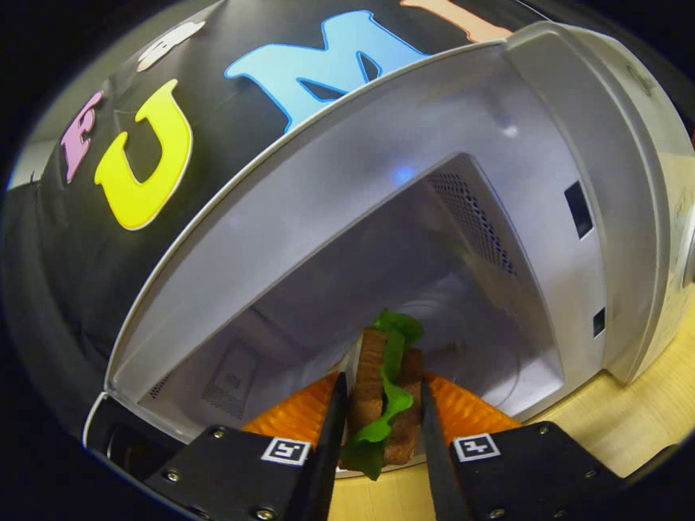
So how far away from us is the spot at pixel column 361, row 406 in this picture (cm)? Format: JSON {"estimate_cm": 10.4}
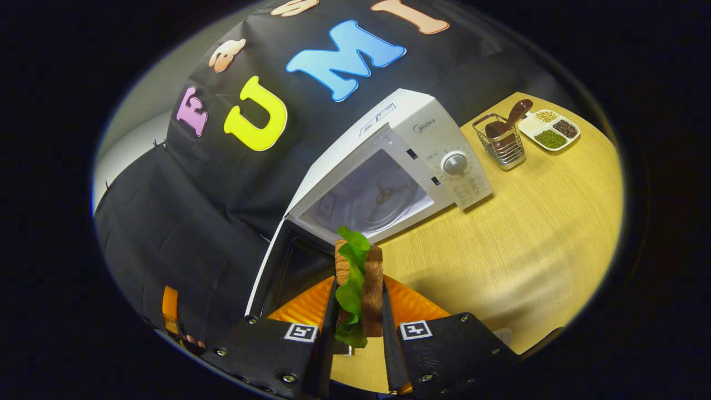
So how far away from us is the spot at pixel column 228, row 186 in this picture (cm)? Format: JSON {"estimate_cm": 75.6}
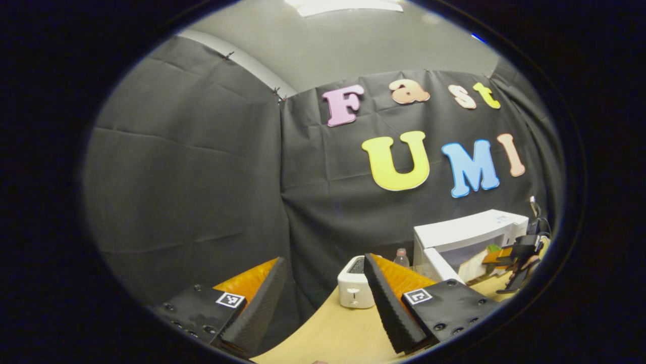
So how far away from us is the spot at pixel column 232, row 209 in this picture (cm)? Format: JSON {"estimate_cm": 59.1}
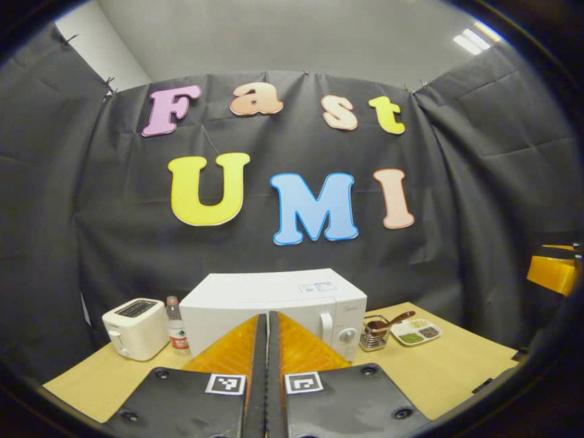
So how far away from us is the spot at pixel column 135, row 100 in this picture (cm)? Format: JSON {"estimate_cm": 79.3}
